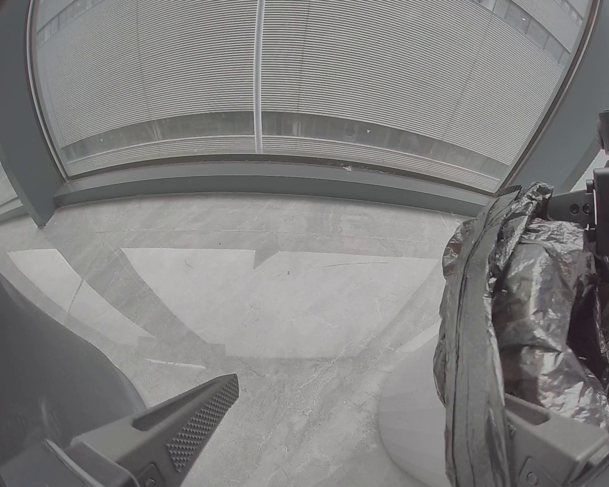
Prompt: The surface at column 299, row 229 vs the surface at column 168, row 161: is the first one nearer the camera? Return a boolean.
Response: True

Prompt: The surface at column 420, row 273 vs the surface at column 295, row 376: is the first one nearer the camera? Return a boolean.
Response: False

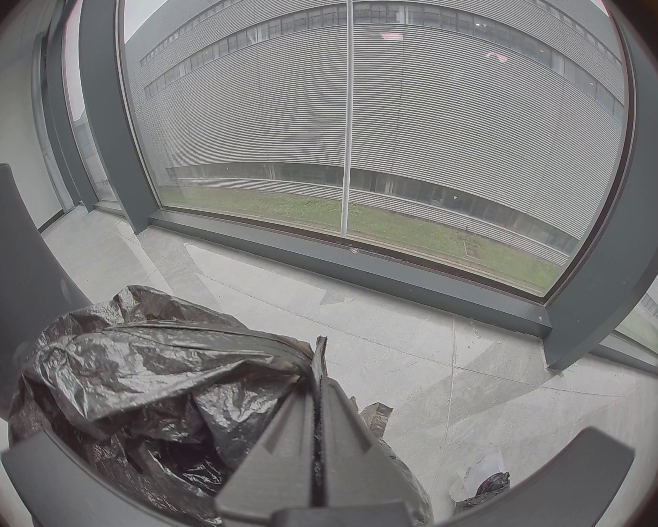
Prompt: The surface at column 216, row 146 vs the surface at column 245, row 316: is the first one nearer the camera? Return a boolean.
Response: False

Prompt: The surface at column 448, row 280 vs the surface at column 419, row 425: is the first one nearer the camera? Return a boolean.
Response: False

